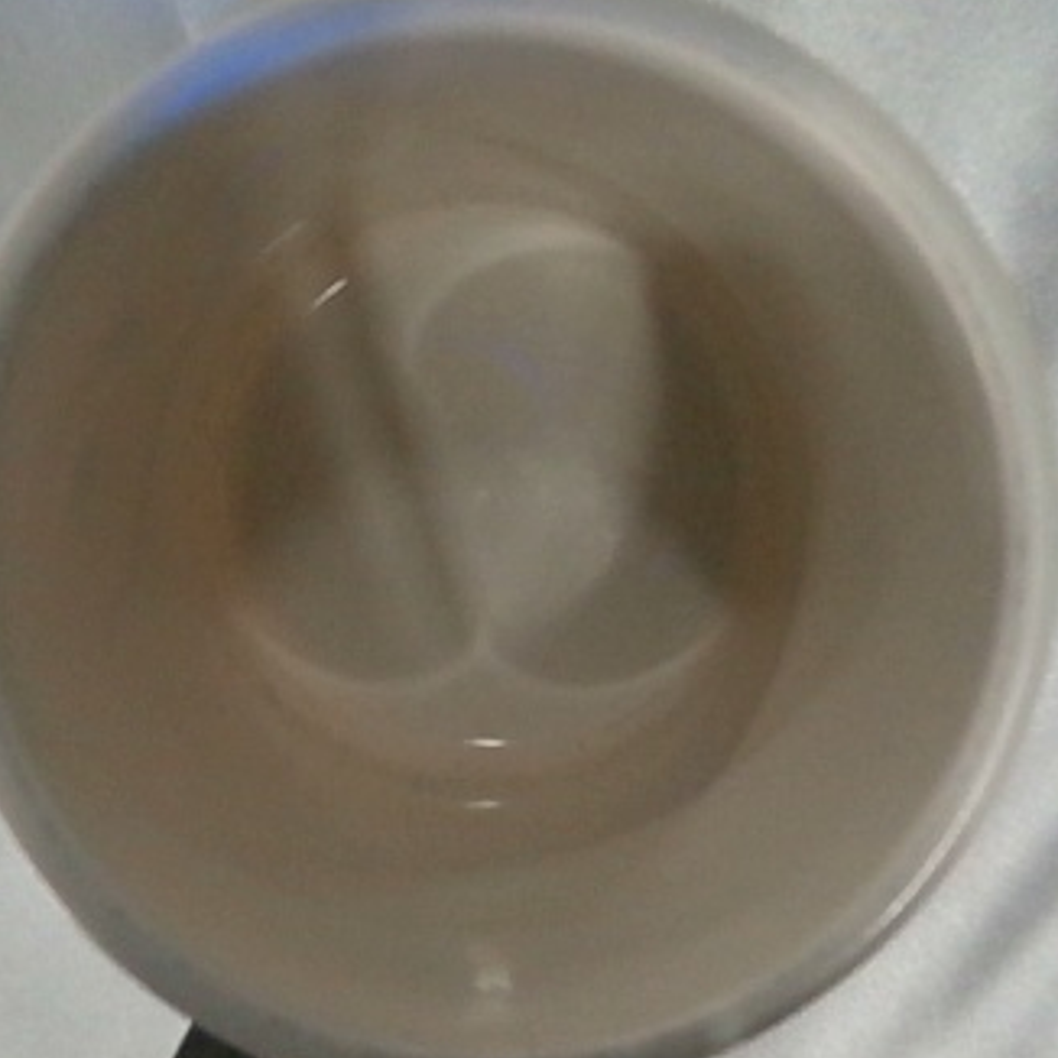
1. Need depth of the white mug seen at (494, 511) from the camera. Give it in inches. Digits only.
6.6
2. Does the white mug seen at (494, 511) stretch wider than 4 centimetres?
yes
